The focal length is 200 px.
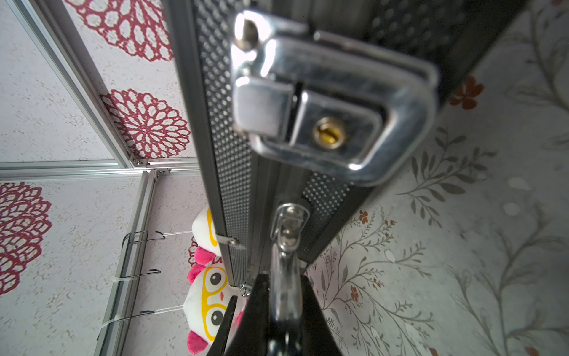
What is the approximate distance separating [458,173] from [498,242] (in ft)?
0.122

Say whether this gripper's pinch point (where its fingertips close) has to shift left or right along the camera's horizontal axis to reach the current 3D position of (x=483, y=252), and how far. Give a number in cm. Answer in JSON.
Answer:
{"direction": "right", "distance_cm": 10.9}

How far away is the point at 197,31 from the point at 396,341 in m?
0.240

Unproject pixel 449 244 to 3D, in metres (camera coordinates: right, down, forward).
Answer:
(0.106, 0.041, 0.125)

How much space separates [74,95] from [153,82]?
0.451ft

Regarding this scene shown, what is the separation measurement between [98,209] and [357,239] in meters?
0.614

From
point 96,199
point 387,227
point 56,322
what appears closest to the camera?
point 387,227

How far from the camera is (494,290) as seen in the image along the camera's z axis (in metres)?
0.104

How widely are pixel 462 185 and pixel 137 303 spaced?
1.807 ft

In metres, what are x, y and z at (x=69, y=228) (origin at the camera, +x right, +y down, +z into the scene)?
(-0.497, 0.118, 0.465)

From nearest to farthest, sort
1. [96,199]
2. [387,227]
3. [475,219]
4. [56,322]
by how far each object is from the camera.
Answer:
[475,219]
[387,227]
[56,322]
[96,199]

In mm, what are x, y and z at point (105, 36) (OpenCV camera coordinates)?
(-313, -228, 351)

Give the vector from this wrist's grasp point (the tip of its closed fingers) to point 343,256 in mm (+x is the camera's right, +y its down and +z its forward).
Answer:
(77, 47, 157)

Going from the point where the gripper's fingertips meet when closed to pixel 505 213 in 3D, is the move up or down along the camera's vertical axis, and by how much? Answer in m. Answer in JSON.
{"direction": "up", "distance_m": 0.033}

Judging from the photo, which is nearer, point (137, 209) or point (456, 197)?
point (456, 197)

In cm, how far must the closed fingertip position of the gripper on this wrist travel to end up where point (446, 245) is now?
11.0

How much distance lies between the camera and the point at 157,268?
45.2 centimetres

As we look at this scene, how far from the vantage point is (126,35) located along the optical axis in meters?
0.356

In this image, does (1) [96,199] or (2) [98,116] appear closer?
(2) [98,116]

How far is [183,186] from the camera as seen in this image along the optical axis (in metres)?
0.579

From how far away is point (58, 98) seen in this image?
1.339 ft

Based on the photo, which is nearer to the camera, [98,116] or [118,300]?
[118,300]

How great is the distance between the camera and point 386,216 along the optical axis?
17.7 cm

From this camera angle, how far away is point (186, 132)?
53.4 centimetres

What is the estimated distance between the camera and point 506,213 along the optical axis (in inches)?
3.87

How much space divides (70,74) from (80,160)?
27.4 centimetres

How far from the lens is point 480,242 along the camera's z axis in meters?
0.109
